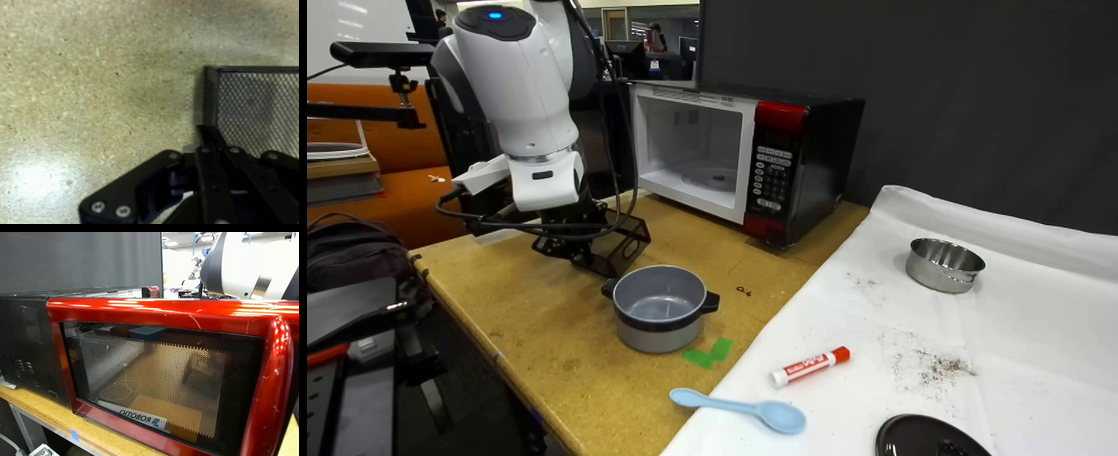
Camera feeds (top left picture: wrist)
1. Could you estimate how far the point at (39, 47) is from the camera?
Estimated at 6.2 in.
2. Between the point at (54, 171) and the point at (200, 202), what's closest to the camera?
The point at (200, 202), I think.
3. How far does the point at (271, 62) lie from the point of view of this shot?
Maybe 7.9 in.
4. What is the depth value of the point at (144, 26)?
6.6 in or so.
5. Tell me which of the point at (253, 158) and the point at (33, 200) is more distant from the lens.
the point at (33, 200)
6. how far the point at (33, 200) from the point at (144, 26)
The distance is about 6.1 in.
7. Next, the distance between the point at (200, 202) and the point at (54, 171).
5.3 in
